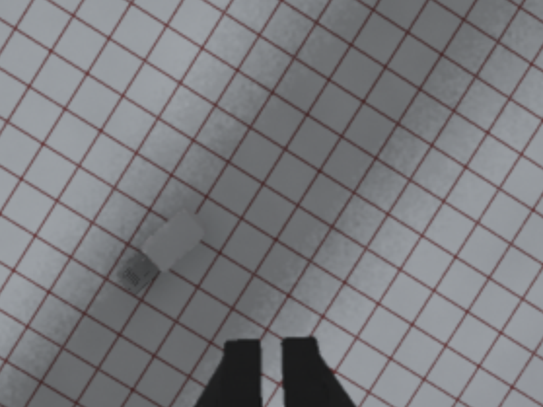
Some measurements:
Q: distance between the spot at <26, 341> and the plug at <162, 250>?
~7.1 centimeters
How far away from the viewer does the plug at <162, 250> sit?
~28.3 centimeters
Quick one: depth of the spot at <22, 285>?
~30.0 centimeters
